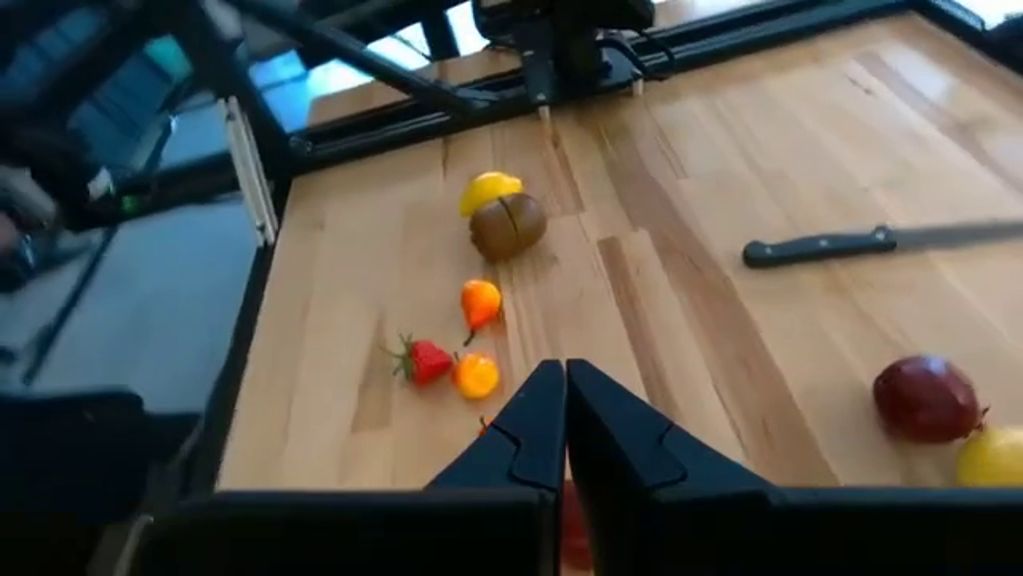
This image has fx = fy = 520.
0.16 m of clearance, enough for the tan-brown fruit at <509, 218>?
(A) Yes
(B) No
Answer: (A)
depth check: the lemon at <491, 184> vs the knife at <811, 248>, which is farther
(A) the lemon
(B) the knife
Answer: (A)
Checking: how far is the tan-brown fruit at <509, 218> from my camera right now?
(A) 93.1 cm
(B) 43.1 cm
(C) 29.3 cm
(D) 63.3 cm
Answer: (B)
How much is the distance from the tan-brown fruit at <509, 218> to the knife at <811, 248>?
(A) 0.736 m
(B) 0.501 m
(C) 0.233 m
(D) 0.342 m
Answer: (C)
